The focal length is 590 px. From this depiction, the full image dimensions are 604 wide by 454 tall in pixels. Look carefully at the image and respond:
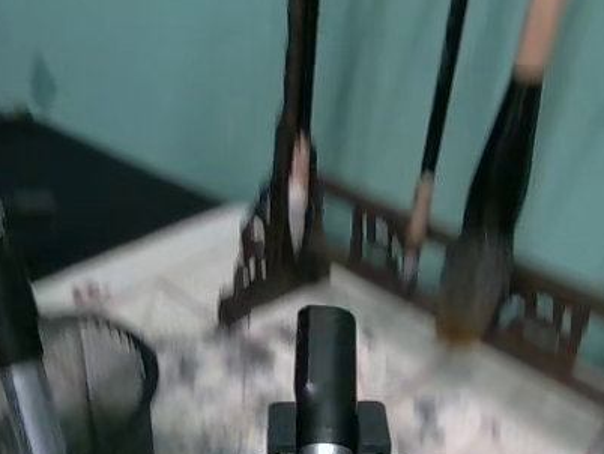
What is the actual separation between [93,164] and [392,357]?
1.390ft

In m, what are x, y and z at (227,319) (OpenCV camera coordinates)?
(-0.051, 0.064, 0.406)

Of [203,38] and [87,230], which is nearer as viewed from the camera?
[87,230]

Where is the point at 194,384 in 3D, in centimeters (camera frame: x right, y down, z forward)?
(-6.5, 9.5, 35.8)

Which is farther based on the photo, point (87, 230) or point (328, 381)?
point (87, 230)

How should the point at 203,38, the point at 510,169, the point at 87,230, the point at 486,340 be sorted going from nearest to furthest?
1. the point at 510,169
2. the point at 486,340
3. the point at 87,230
4. the point at 203,38

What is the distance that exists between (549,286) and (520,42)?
11.7 centimetres

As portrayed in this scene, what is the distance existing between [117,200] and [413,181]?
292 millimetres

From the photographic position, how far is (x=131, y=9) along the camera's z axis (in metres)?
0.615

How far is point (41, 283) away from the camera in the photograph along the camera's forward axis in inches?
17.52

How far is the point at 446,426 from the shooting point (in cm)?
33.9

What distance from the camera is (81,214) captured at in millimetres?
551

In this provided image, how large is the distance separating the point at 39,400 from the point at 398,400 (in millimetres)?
207

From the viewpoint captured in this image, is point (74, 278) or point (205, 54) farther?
point (205, 54)

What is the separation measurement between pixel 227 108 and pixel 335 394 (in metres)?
0.445

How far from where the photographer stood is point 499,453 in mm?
324

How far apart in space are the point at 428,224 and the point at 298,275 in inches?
5.63

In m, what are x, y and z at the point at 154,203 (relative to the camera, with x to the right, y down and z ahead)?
(-0.145, -0.023, 0.579)

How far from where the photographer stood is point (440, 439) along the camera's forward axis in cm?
33.1

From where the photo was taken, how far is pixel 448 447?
0.325 meters

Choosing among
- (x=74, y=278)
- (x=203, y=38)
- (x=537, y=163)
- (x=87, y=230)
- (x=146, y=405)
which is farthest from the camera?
(x=203, y=38)

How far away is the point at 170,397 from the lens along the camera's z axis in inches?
13.62

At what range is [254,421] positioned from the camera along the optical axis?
1.094 ft
